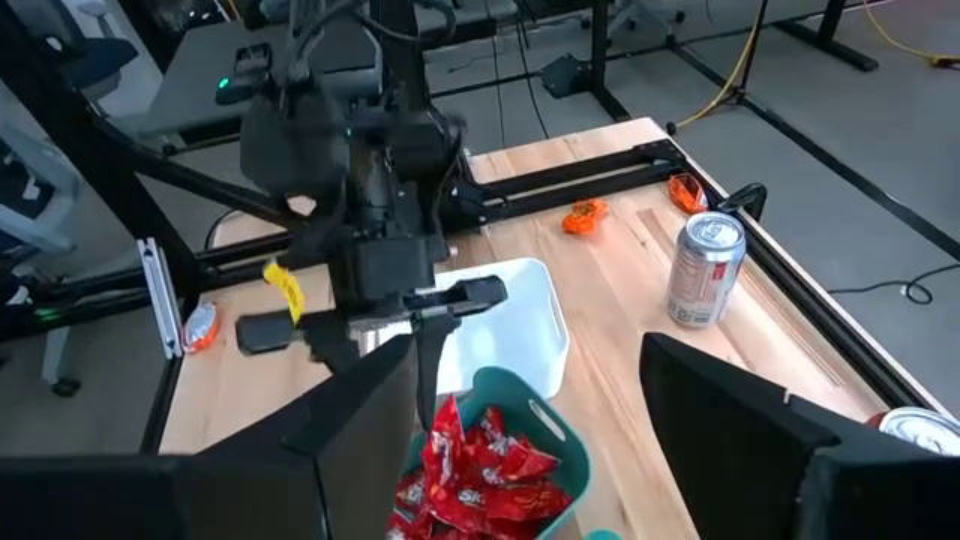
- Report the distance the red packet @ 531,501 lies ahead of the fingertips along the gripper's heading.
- That'd be 0.209 metres.
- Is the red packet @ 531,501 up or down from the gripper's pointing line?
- It's down in the gripper's frame.
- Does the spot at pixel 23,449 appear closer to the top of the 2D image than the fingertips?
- No.
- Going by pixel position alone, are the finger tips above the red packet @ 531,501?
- Yes.
